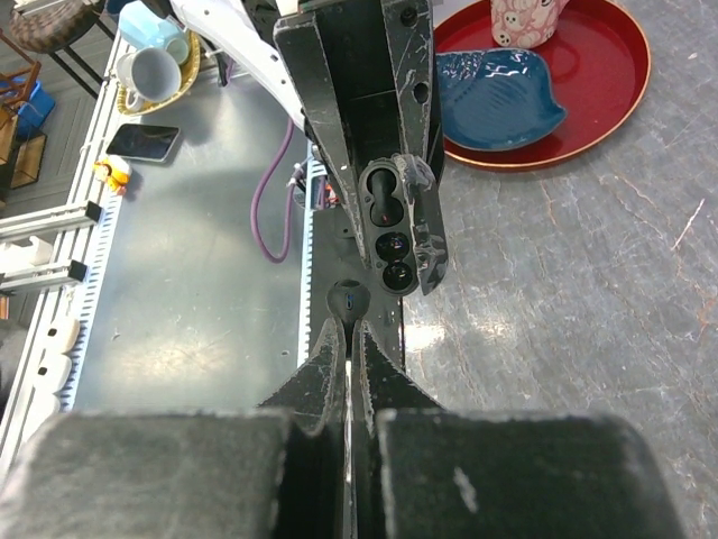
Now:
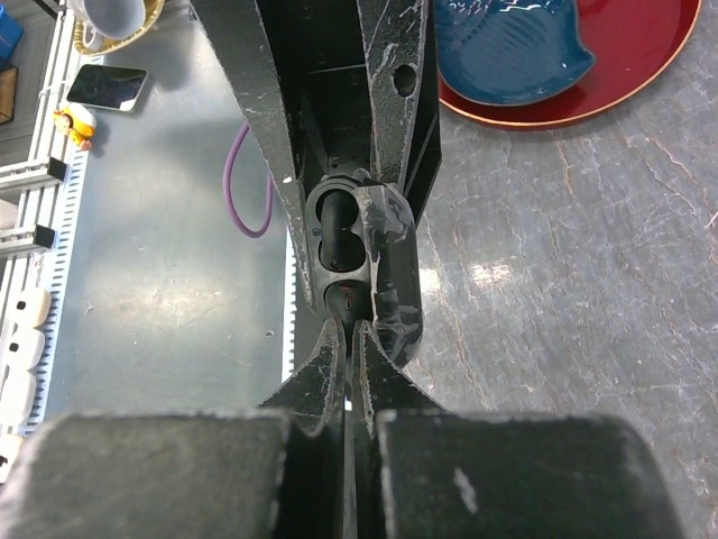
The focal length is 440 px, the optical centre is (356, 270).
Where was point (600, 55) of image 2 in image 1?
[572, 110]
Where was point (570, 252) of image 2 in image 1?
[556, 273]
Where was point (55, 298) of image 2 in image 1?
[83, 326]
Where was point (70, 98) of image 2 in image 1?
[109, 151]
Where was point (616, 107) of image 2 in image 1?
[588, 150]
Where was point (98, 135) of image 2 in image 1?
[132, 182]
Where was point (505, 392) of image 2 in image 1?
[503, 399]
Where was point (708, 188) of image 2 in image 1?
[671, 216]
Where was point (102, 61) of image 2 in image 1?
[139, 120]
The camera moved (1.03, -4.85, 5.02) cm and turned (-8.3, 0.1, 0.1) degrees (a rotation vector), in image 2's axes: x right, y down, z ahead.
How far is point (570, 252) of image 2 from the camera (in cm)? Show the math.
Match in image 1: (556, 273)
Lens distortion: small
Without the rotation = (556, 273) rotated by (8.3, -0.1, -0.1) degrees = (557, 209)
Shift in y = 209 - 252 = -43 px
Pixels from centre = 209 - 270 = -61 px
Depth = (focal length × move down - pixels from centre × move ahead) / shift = (440 × (-4.85) - (-61) × 5.02) / (-43) = (-2134 - (-306.22)) / (-43) = -1827.78 / (-43) = 42.5 cm
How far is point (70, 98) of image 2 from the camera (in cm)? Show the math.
Match in image 1: (109, 151)
Lens distortion: small
Without the rotation = (109, 151) rotated by (8.3, -0.1, -0.1) degrees = (95, 80)
Shift in x = 95 - 70 = 25 px
Pixels from centre = 95 - 356 = -261 px
Depth = (focal length × move right - pixels from centre × move ahead) / shift = (440 × 1.03 - (-261) × 5.02) / 25 = (453.2 - (-1310.22)) / 25 = 1763.42 / 25 = 70.5 cm
